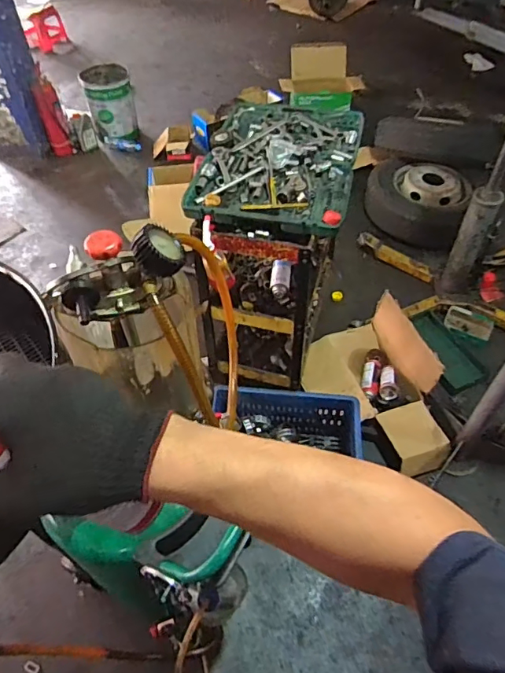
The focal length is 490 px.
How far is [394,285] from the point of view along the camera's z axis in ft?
8.234

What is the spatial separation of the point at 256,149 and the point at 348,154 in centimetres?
30.8

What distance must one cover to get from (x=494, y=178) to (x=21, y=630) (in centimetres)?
231.3

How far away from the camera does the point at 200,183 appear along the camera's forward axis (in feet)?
5.024

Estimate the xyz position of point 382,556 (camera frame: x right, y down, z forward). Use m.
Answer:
(0.089, 0.150, 0.335)

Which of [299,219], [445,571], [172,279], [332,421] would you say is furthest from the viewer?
[332,421]

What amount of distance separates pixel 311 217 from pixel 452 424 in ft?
3.114

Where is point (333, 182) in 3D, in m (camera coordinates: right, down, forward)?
(0.252, -0.480, 1.539)

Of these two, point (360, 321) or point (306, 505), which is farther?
point (360, 321)

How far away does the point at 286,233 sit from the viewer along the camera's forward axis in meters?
1.410

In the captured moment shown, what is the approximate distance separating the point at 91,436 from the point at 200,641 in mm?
1368

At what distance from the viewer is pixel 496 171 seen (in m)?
1.916

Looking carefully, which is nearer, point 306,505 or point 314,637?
point 306,505

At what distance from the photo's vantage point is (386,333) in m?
2.035

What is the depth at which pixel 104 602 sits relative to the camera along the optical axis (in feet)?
4.973

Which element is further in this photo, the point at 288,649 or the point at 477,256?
the point at 477,256

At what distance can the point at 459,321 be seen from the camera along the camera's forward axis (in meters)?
2.251

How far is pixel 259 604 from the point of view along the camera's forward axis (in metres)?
1.510

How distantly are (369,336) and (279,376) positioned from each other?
0.473 metres

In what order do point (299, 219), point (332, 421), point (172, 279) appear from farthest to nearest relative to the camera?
point (332, 421) > point (299, 219) > point (172, 279)

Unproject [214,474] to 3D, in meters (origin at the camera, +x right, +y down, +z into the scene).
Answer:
(-0.026, 0.093, 0.332)

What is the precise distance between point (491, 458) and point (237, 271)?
114.8 centimetres

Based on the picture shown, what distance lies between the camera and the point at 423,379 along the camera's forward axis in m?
1.903
